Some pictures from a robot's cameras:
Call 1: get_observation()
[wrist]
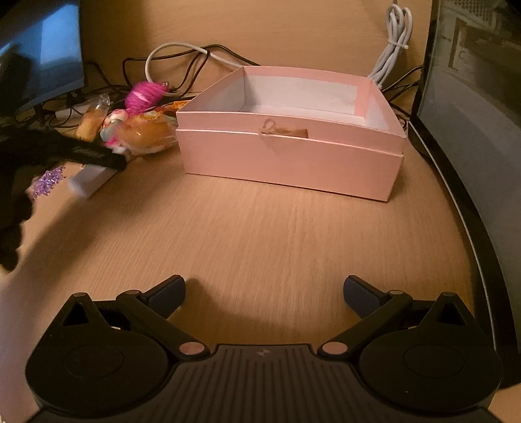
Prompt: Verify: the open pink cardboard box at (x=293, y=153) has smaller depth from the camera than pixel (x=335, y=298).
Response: No

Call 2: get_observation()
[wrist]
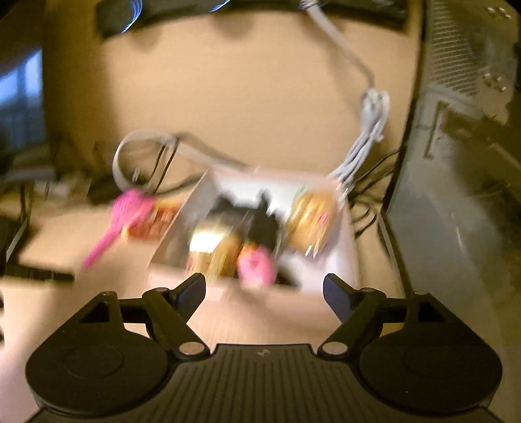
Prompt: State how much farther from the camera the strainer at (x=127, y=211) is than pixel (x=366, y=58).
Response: 6.7 cm

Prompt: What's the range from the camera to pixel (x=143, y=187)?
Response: 40.3 cm

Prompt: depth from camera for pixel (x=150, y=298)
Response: 8.1 cm

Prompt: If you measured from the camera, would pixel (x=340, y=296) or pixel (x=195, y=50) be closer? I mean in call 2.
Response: Pixel (x=340, y=296)

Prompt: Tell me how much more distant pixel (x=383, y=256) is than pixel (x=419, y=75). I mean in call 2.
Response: 10.5 cm

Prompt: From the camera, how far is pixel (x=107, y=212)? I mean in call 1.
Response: 20.3 cm

